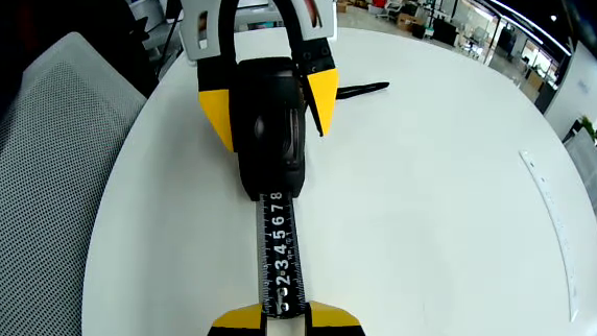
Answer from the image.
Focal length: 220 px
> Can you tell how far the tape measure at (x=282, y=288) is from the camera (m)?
Roughly 0.119 metres
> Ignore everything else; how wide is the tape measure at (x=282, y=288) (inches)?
Roughly 0.9 inches
